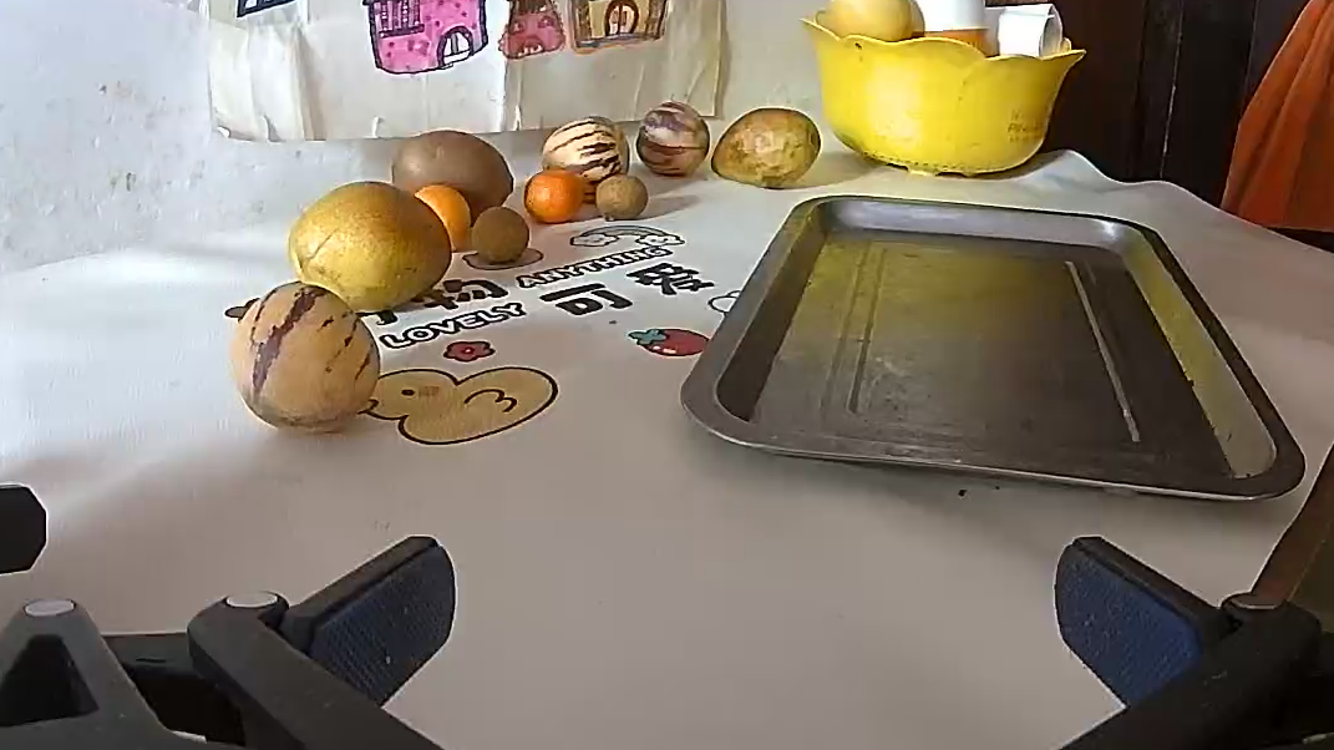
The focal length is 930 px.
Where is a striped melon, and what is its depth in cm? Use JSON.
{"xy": [588, 146], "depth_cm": 52.7}
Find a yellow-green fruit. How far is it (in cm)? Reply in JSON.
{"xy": [366, 242], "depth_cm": 34.6}
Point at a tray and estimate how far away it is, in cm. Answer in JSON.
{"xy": [892, 332], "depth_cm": 39.0}
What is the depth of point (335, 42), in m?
0.474
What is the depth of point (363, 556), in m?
0.224
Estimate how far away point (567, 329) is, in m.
0.370
